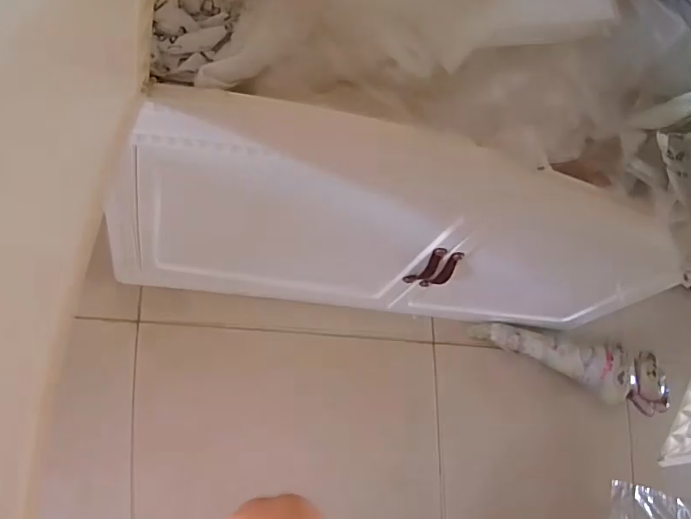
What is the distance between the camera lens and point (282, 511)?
1.435 ft

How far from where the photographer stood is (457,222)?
24.62 inches

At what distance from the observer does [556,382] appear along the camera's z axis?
0.97 meters

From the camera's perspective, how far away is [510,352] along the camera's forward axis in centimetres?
92.9

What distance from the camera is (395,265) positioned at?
2.362 ft

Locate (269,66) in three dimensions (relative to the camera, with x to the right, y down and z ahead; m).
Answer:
(-0.064, -0.167, 0.432)

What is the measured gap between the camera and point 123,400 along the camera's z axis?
710mm

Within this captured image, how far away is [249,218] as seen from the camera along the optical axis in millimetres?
616

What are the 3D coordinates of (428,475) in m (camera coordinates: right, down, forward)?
(0.138, 0.354, 0.818)

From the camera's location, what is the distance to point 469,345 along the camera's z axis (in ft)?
3.00

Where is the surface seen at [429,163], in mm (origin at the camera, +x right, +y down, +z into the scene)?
(82, -97, 517)

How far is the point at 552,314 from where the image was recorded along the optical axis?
0.92m
